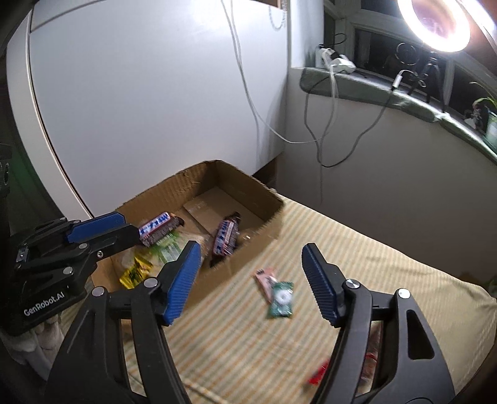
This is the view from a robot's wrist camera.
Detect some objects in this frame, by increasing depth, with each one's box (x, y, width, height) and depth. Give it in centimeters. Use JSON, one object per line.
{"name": "yellow candy wrapper", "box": [119, 255, 34, 34], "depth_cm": 18.1}
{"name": "clear plastic bag", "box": [115, 230, 95, 59], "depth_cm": 18.5}
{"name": "green snack packet", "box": [269, 282, 24, 35], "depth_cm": 19.5}
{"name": "chocolate bar", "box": [139, 212, 46, 35], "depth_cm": 21.5}
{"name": "pink snack packet", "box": [254, 268, 23, 35], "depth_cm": 22.5}
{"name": "chocolate bar", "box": [210, 212, 31, 55], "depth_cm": 23.1}
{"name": "cardboard box", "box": [92, 160, 192, 147], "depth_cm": 34.0}

